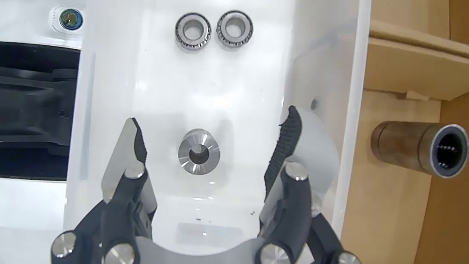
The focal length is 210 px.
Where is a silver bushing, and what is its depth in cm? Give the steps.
Location: (193, 30)
Edges: (193, 12), (193, 50)
Size in the image = 50 - 12 = 38 px
Real size ≈ 3.9 cm
Distance = focal length × real size / size in the image = 210 × 3.9 / 38 = 21.6 cm
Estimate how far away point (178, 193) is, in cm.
23.2
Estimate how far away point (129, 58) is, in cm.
22.5
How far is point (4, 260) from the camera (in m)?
0.749
